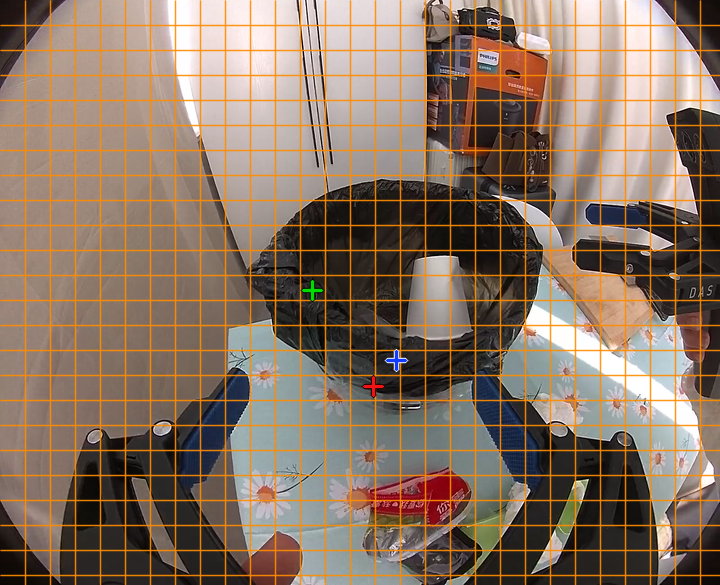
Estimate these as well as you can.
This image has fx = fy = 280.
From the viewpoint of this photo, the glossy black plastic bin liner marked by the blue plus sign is 167 millimeters away.
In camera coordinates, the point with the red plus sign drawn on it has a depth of 202 millimeters.
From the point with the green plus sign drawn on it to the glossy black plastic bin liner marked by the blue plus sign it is 74 millimeters.
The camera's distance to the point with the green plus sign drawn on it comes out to 190 millimeters.
